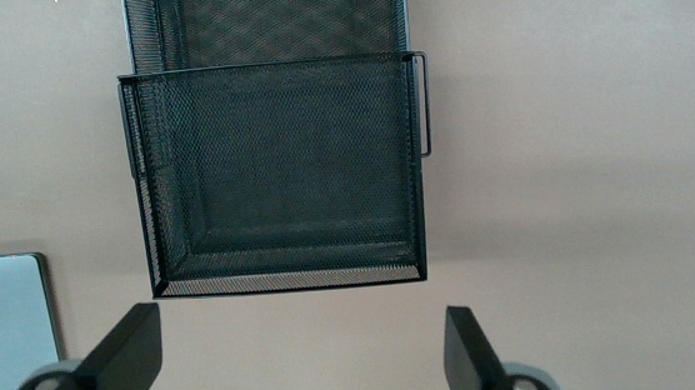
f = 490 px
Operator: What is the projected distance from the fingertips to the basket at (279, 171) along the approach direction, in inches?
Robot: About 15.6 in along the axis.
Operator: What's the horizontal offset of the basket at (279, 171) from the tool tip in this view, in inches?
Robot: Should be 2.2 in to the left.
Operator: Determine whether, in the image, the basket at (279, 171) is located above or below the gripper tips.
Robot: The basket at (279, 171) appears above the gripper tips in the image.
